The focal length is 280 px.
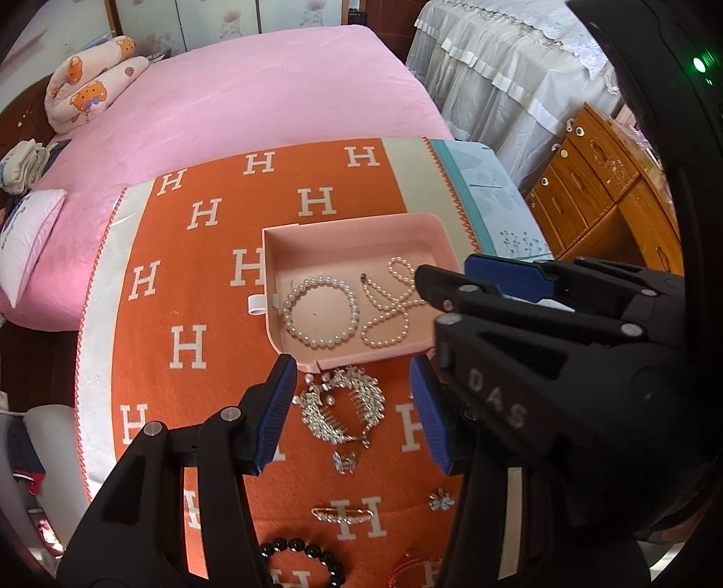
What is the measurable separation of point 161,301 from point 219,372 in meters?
0.117

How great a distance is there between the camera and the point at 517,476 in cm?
19.7

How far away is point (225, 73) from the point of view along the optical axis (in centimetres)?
81.9

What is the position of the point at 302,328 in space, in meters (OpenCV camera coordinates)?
(-0.050, 0.041, 0.260)

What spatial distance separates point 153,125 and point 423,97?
2.993ft

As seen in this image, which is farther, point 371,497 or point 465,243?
point 465,243

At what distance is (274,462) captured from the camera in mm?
205

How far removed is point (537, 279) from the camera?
11.1 cm

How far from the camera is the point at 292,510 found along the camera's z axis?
0.605 feet

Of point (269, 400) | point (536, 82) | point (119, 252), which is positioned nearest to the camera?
point (269, 400)

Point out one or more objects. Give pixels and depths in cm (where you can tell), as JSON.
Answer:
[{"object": "silver hair comb", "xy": [345, 410], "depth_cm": 23.1}, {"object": "pink tray", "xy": [353, 229], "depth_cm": 27.4}, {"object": "hairpin", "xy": [348, 516], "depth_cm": 18.4}, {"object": "pearl necklace", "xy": [393, 312]}, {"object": "flower clip", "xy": [441, 500], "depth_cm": 18.9}, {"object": "black bead bracelet", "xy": [303, 561]}]

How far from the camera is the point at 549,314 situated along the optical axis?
2.53 inches

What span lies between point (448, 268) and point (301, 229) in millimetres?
150

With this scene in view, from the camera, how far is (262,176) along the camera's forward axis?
0.351m

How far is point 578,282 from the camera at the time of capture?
3.87 inches

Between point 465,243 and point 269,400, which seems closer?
point 269,400

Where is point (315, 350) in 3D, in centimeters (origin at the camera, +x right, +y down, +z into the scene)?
(-3.7, 6.1, 25.2)

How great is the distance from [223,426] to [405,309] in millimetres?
224
